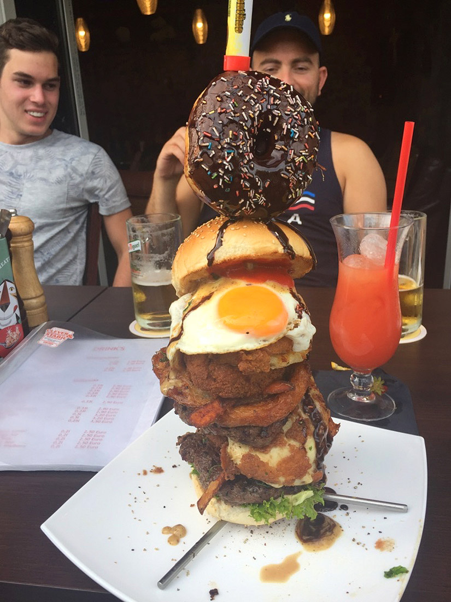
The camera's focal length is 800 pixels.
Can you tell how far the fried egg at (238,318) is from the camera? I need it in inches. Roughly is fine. 21 inches
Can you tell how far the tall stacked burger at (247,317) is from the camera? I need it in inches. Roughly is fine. 21 inches
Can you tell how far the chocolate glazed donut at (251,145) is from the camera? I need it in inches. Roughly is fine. 21 inches
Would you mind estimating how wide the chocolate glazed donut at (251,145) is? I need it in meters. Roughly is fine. 0.09 meters
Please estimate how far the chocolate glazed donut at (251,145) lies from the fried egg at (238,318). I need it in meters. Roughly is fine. 0.12 meters
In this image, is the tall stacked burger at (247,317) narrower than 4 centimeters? No
